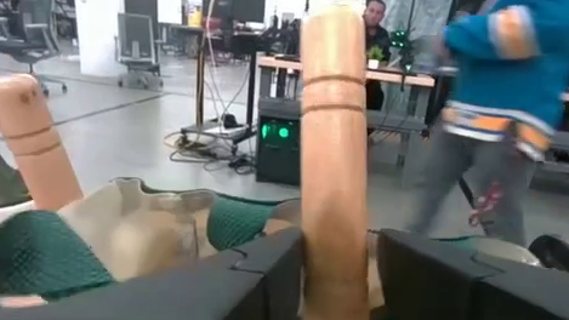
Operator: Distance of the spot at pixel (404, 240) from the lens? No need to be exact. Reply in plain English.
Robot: The estimated depth of the spot at pixel (404, 240) from the camera is 3 inches.
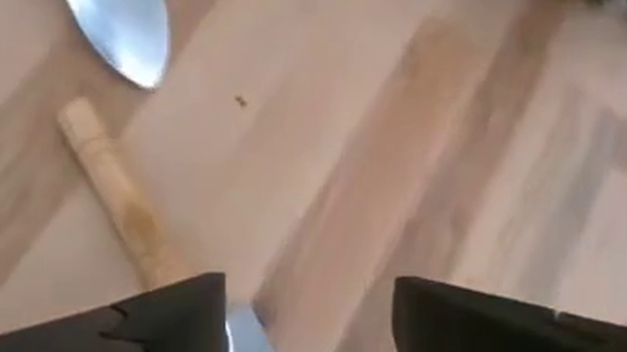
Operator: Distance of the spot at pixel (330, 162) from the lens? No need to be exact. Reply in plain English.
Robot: The estimated depth of the spot at pixel (330, 162) from the camera is 11 inches.
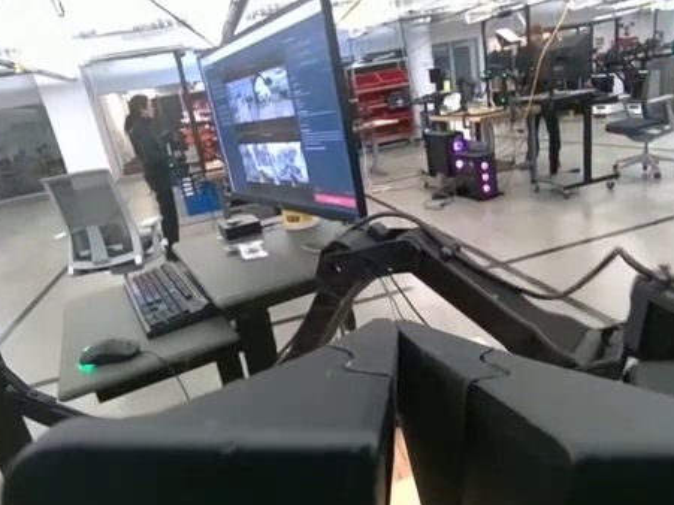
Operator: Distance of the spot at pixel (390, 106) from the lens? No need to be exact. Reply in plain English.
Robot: The estimated depth of the spot at pixel (390, 106) from the camera is 219 inches.
